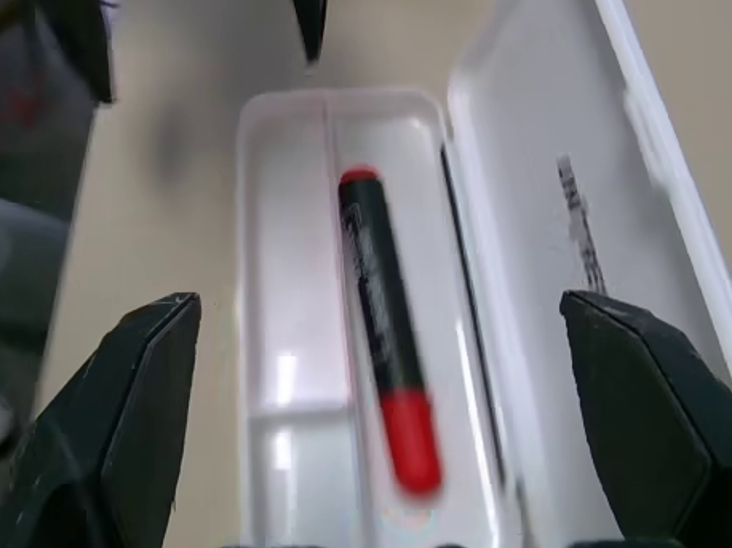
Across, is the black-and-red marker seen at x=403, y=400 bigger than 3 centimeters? nope
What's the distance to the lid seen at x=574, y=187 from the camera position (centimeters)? The camera sees the lid seen at x=574, y=187 at a depth of 19.2 centimeters.
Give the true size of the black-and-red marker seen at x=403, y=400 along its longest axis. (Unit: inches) In real life, the black-and-red marker seen at x=403, y=400 is about 4.8 inches long.
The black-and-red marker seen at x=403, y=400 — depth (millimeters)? Measured from the camera, the black-and-red marker seen at x=403, y=400 is 207 millimeters away.
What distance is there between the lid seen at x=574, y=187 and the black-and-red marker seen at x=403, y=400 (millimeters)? Going straight from the lid seen at x=574, y=187 to the black-and-red marker seen at x=403, y=400 covers 86 millimeters.
